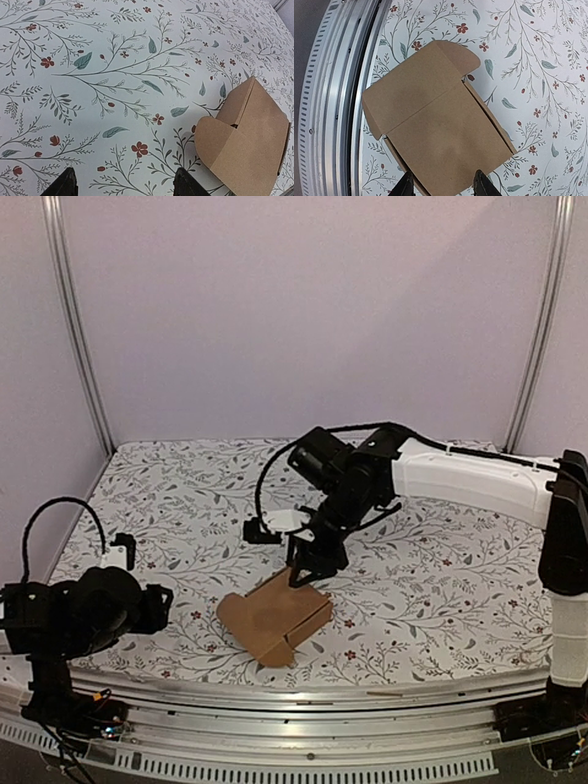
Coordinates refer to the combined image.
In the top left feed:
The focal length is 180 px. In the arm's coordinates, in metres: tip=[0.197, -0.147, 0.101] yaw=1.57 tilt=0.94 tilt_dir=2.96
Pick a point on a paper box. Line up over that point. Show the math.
Paper box: pixel (248, 141)
Spot straight below the gripper: (104, 175)
Offset right in the image ≈ 0.157 m
Offset up in the image ≈ 0.024 m
Image right, in the arm's axes = (cos(yaw), sin(yaw)) = (cos(1.57), sin(1.57)) = (0.001, 1.000)
Image up, in the arm's axes = (-sin(yaw), cos(yaw)) = (-1.000, 0.001)
Move = offset right × image right + offset up × image up = 0.157 × (0.001, 1.000) + 0.024 × (-1.000, 0.001) = (-0.024, 0.157) m
New position = tip + move = (0.197, -0.147) + (-0.024, 0.157) = (0.173, 0.010) m
Distance to move = √((-0.024)² + 0.157²) = 0.159 m
Lined up to begin with (within 0.02 m)? 0.159 ≥ 0.02, so no
